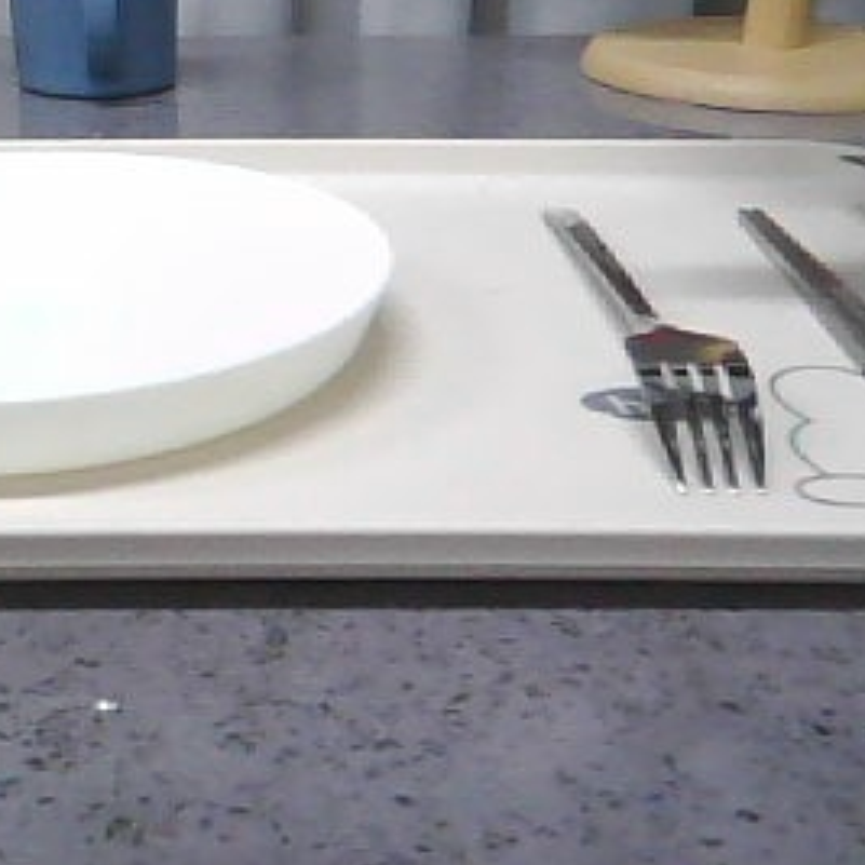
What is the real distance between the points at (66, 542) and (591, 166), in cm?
29.4
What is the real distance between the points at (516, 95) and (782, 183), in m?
0.32
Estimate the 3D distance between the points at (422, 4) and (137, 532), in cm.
56.0
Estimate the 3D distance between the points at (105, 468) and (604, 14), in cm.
54.5
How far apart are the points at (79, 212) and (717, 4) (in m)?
0.50
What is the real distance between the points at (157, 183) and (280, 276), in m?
0.06
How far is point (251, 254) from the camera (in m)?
0.43
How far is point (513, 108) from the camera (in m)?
0.81
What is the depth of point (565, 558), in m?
0.26
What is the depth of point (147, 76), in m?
0.64
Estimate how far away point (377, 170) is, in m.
0.50
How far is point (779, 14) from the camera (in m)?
0.66
